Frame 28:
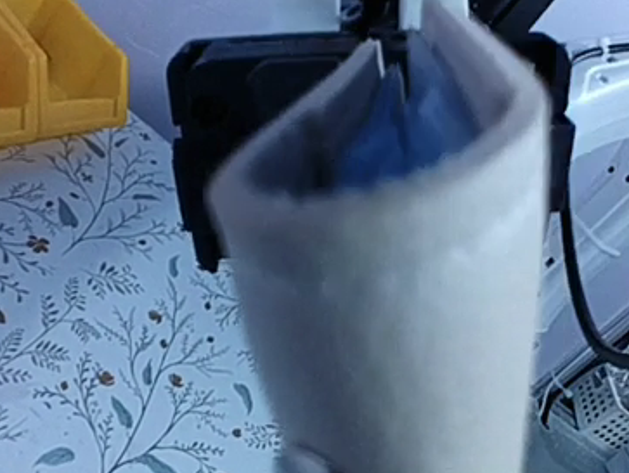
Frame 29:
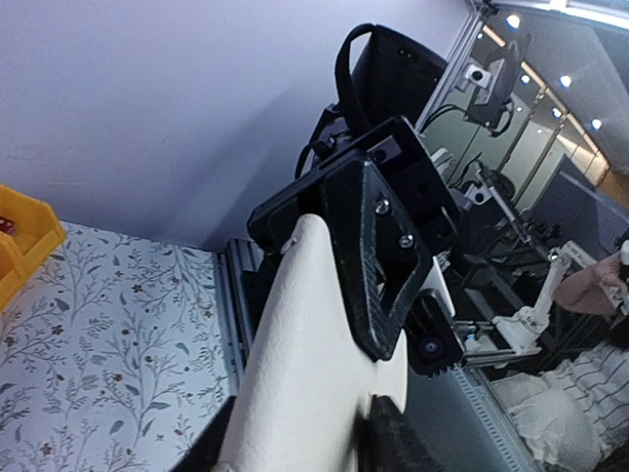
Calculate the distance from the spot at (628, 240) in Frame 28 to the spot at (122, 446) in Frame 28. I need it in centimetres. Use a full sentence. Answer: A string stretched from the spot at (628, 240) in Frame 28 to the spot at (122, 446) in Frame 28 would measure 38.7 cm.
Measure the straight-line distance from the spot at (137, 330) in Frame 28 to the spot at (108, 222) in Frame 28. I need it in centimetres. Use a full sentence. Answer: A straight line from the spot at (137, 330) in Frame 28 to the spot at (108, 222) in Frame 28 would be 11.2 cm long.
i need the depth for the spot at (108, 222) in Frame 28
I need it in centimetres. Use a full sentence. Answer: The depth of the spot at (108, 222) in Frame 28 is 48.4 cm.
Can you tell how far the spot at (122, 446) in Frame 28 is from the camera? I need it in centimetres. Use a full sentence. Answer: Relative to the camera, the spot at (122, 446) in Frame 28 sits at a depth of 33.9 cm.
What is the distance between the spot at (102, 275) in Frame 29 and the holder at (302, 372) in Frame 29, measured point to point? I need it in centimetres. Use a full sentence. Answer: As the crow flies, the spot at (102, 275) in Frame 29 to the holder at (302, 372) in Frame 29 is 56.7 cm.
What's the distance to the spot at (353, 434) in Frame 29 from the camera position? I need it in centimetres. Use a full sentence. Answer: The depth at the spot at (353, 434) in Frame 29 is 8.0 cm.
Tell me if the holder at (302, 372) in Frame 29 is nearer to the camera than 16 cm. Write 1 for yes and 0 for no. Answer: 1
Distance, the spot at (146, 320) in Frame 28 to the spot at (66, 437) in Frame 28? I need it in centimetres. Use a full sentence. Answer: Taking depth into account, the spot at (146, 320) in Frame 28 and the spot at (66, 437) in Frame 28 are 13.0 cm apart.
